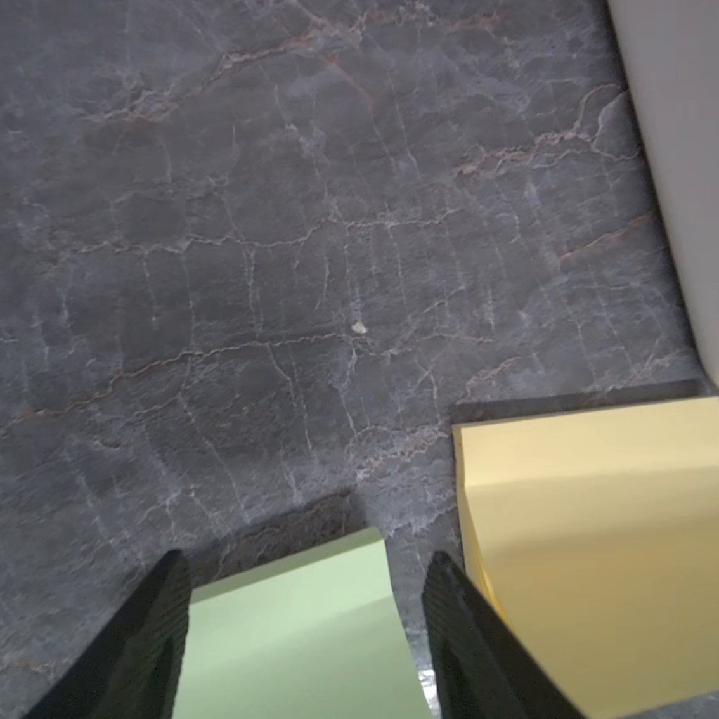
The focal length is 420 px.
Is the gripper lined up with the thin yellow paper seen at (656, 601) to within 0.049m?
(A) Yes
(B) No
(B) No
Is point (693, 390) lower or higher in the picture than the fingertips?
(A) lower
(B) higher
(B) higher
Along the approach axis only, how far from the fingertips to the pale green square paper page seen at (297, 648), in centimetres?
0.8cm.
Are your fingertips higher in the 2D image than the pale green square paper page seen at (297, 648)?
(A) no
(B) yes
(B) yes
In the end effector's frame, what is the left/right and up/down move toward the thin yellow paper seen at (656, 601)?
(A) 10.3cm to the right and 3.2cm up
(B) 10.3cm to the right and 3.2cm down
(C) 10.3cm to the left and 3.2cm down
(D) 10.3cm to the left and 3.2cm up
(B) 10.3cm to the right and 3.2cm down
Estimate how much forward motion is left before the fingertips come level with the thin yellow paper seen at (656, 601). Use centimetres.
1.4cm.
